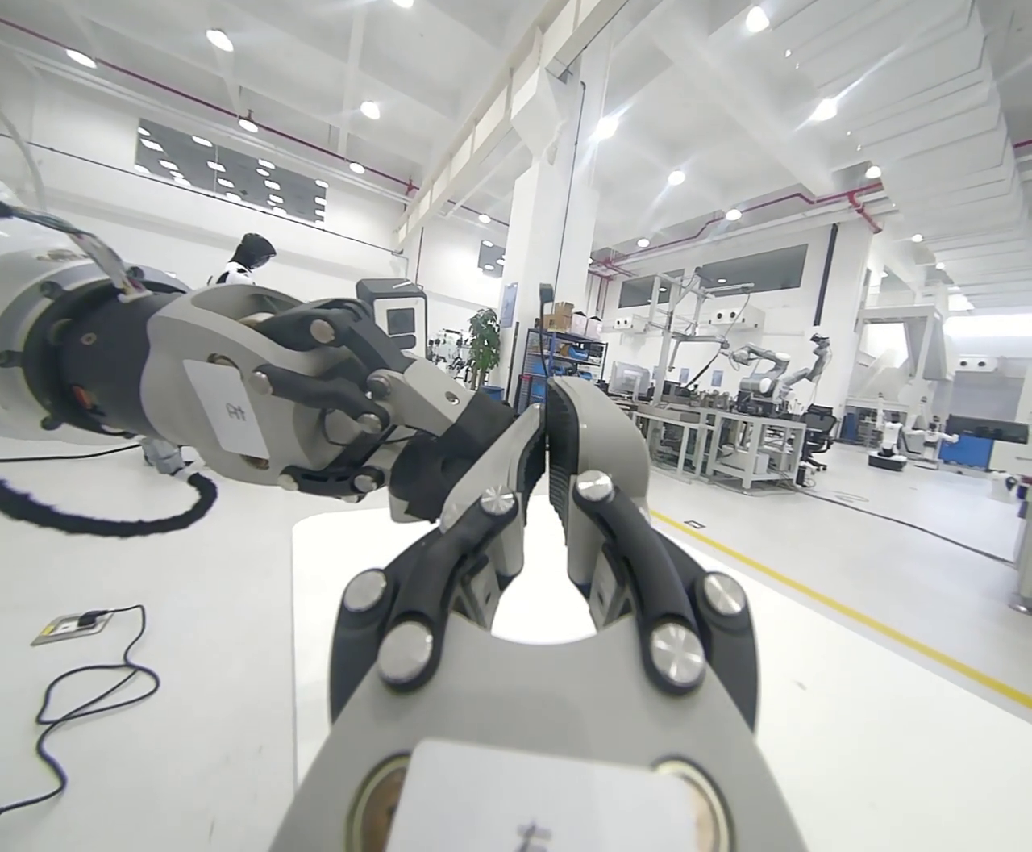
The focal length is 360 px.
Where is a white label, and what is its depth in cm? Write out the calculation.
Pixel: (220, 389)
Edges: (207, 362), (251, 456)
Size in the image = √((251 - 207)² + (456 - 362)²) = 104 px
True size ≈ 3.7 cm
Depth = focal length · true size / size in the image = 360 · 3.7 / 104 = 12.8 cm
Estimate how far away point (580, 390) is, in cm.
10.3
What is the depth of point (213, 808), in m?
0.203
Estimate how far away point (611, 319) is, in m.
6.907
